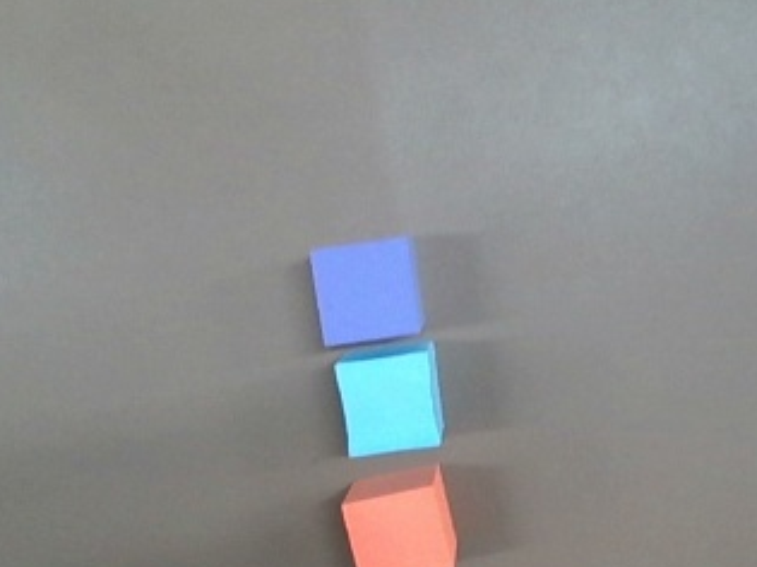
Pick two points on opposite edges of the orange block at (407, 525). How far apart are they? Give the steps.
True span ≈ 6.9 cm
Opposite edges: (348, 538), (451, 516)
Span in pixels = √((451 - 348)² + (538 - 516)²) = 105 px
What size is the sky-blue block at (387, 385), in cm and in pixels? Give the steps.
True span ≈ 6.8 cm
Opposite edges: (383, 346), (396, 451)
Span in pixels = √((396 - 383)² + (451 - 346)²) = 106 px
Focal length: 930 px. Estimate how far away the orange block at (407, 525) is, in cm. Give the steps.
Depth = focal length × true span / span in pixels = 930 × 6.9 / 105 = 61.1 cm
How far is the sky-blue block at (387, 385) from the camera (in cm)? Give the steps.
Depth = focal length × true span / span in pixels = 930 × 6.8 / 106 = 59.7 cm
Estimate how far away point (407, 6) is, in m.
0.59
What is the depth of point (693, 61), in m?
0.60
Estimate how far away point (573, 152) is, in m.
0.61
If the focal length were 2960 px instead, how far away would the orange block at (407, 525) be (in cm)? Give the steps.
Depth = focal length × true span / span in pixels = 2960 × 6.9 / 105 = 194.5 cm
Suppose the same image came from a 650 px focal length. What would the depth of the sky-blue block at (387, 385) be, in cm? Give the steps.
Depth = focal length × true span / span in pixels = 650 × 6.8 / 106 = 41.7 cm
